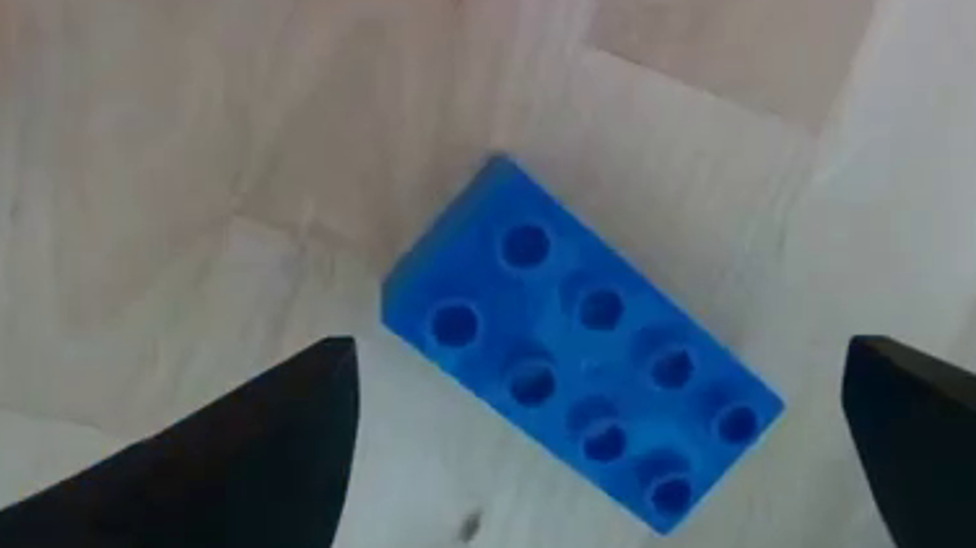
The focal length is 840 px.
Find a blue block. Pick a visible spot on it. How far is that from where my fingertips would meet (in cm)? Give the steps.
Where the fingertips would meet: at (602, 369), depth ≈ 10.9 cm
Blue block: at (580, 377), depth ≈ 12.8 cm
Forward = object depth − fingertip depth = 12.8 − 10.9 = 1.9 cm
Right of the fingertips ≈ -0.2 cm
Down from the fingertips ≈ 0.5 cm
Total distance = √(forward² + right² + down²) = √(1.9² + (-0.2)² + 0.5²) = 2.0 cm
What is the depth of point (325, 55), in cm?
13.5
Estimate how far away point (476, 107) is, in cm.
14.1
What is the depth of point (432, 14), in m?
0.137
